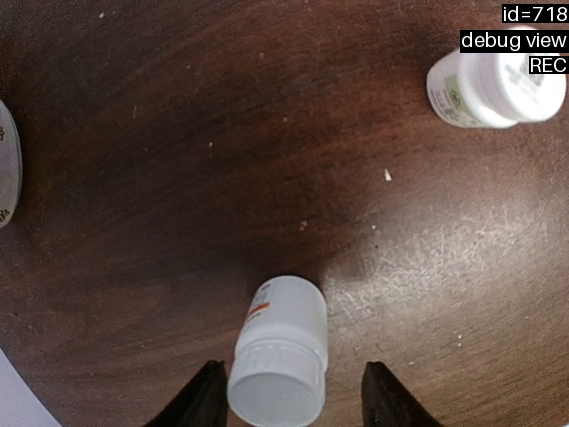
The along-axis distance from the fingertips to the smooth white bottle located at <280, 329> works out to 0.5 cm.
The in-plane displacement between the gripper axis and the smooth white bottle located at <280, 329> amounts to 0.5 cm left and 1.9 cm up.
